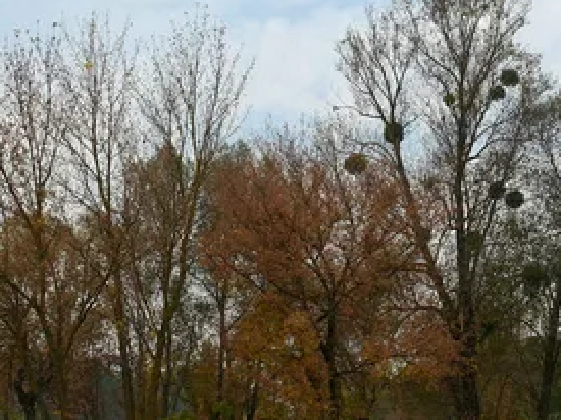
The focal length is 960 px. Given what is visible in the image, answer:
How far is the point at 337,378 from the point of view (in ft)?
90.0

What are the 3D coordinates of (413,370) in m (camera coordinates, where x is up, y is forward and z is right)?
(-4.56, 27.00, 3.77)

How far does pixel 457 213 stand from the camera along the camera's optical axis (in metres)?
30.8

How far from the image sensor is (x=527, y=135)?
3166 centimetres

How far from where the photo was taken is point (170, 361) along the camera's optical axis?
38127 millimetres

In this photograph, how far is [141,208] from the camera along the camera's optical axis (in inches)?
1175

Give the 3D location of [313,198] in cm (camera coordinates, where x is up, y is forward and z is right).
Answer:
(32, 2725, 94)

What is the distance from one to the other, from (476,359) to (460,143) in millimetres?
7085

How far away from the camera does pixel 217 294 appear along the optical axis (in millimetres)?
39105

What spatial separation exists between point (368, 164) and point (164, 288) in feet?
24.3

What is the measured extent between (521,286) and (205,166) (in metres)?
11.4

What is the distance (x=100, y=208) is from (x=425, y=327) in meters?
10.4

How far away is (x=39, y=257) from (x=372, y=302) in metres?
9.63

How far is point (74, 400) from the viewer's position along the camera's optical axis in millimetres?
40606

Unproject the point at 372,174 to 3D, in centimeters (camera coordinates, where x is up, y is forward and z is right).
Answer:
(108, 2902, 280)

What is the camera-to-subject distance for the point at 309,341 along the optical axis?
87.5 ft

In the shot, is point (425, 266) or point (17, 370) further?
point (17, 370)

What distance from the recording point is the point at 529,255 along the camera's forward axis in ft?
106

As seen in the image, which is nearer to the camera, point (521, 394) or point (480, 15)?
point (480, 15)

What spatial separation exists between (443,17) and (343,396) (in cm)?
1268

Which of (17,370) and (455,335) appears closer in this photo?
(455,335)
